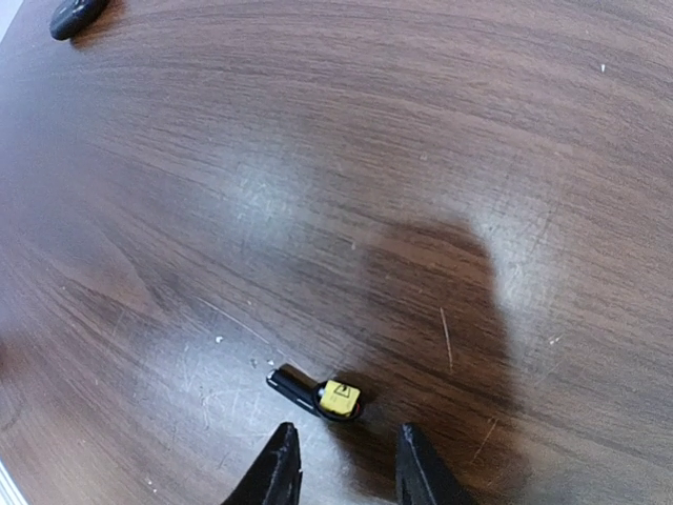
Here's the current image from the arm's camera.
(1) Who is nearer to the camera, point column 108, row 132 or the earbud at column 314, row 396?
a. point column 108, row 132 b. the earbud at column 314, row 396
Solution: b
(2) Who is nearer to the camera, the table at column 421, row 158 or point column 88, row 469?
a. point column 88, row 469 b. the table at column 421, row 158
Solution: b
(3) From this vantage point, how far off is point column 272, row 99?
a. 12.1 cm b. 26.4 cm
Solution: a
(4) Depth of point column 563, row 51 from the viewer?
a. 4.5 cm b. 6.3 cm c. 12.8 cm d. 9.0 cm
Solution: d
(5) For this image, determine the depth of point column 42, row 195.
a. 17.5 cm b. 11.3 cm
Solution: a
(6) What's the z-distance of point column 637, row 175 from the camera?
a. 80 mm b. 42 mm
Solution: a
